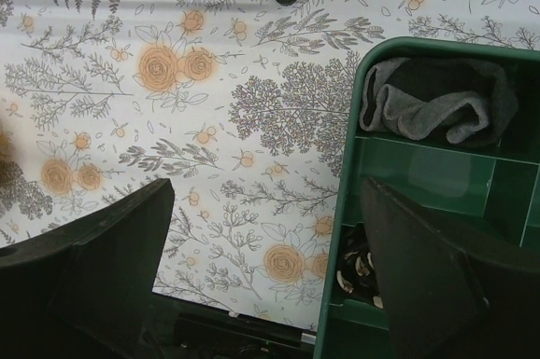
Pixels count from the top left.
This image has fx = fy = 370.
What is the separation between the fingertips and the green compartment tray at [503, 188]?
The distance from the fingertips to the green compartment tray at [503, 188] is 211 millimetres.
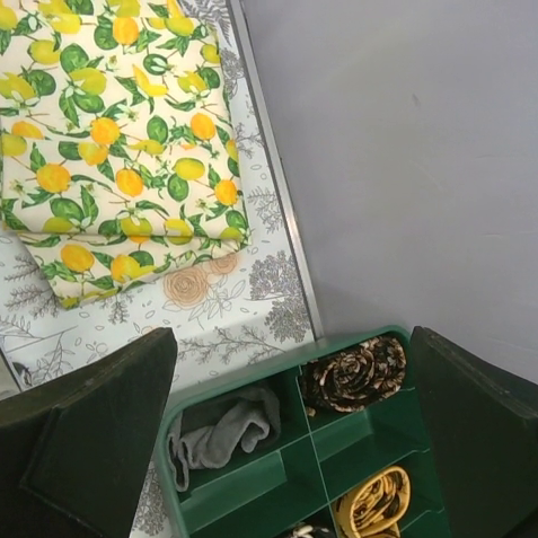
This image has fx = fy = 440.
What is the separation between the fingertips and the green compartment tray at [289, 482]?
The distance from the fingertips to the green compartment tray at [289, 482] is 308 millimetres.
